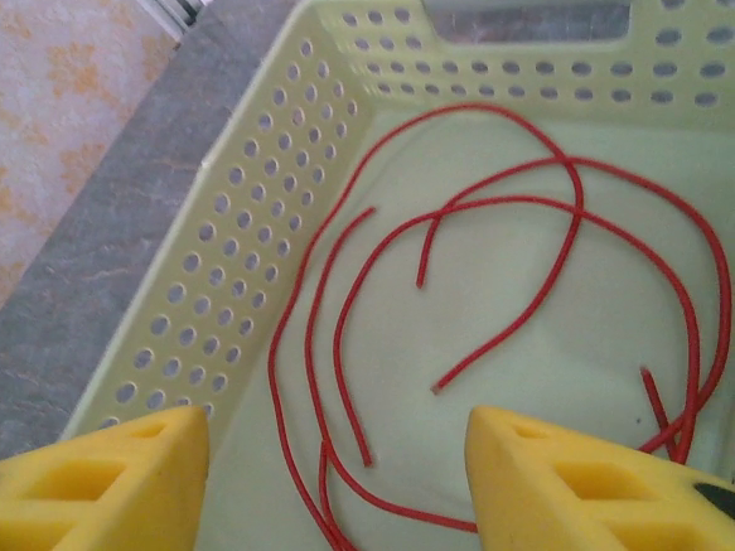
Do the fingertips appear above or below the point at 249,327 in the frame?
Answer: Below.
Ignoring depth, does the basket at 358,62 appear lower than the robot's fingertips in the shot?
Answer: No.
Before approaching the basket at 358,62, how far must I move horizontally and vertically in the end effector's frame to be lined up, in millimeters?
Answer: Right by 11 millimeters and up by 45 millimeters.
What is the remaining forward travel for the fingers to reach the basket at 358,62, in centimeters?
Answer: Approx. 20.5 centimeters.
